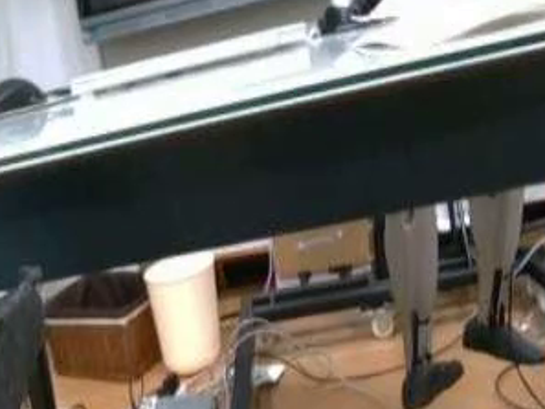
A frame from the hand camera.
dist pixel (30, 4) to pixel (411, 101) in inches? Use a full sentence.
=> Between pixel (30, 4) and pixel (411, 101), the distance is 101.2 inches.
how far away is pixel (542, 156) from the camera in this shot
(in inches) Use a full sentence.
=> The depth of pixel (542, 156) is 9.6 inches.
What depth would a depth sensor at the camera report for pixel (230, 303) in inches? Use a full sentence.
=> In camera coordinates, pixel (230, 303) has a depth of 88.3 inches.
